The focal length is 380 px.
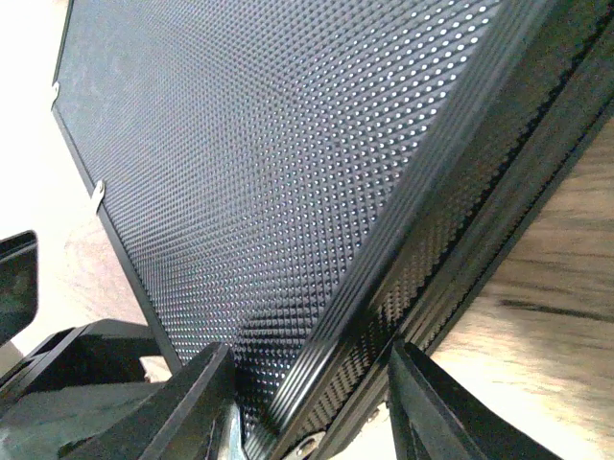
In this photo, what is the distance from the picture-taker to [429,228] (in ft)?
0.224

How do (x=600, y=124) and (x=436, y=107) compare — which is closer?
(x=436, y=107)

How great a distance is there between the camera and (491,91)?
59 mm

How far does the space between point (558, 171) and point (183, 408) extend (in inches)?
3.98

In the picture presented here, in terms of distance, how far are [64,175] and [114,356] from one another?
14.93 inches

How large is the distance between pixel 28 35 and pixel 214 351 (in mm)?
797

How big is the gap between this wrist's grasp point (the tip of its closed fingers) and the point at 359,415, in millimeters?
20

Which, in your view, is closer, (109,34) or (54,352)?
(54,352)

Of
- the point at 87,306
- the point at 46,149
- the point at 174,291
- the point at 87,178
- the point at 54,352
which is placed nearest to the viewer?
the point at 174,291

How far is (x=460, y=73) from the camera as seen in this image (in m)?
0.063

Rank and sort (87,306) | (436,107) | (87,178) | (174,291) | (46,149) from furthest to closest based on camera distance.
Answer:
(46,149) > (87,306) > (87,178) > (174,291) > (436,107)

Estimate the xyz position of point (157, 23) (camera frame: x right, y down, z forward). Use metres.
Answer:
(-0.060, -0.084, 0.151)

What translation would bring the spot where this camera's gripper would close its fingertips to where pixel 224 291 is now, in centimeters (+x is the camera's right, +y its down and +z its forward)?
(-2.4, -1.8, 0.7)

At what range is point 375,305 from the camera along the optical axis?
0.072 m

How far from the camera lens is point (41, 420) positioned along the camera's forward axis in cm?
12.5

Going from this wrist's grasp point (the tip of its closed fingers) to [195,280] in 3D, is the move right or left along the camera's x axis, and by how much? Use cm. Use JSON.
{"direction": "left", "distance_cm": 3.5}

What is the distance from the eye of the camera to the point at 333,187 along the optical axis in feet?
0.269

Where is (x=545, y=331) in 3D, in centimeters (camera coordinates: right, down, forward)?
(6.7, 2.8, 10.3)

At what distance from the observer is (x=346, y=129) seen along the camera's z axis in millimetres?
81

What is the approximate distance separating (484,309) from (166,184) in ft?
0.369

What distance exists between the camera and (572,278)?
3.91 inches

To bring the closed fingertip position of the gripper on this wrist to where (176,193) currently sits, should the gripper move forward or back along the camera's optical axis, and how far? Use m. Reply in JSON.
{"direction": "forward", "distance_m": 0.031}

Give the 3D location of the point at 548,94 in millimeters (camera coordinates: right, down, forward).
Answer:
(44, -25, 67)

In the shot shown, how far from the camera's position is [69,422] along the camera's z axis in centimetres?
12.7

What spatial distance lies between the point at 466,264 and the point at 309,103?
5.3cm

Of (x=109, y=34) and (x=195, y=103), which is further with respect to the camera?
(x=109, y=34)

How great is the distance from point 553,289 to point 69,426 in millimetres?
160
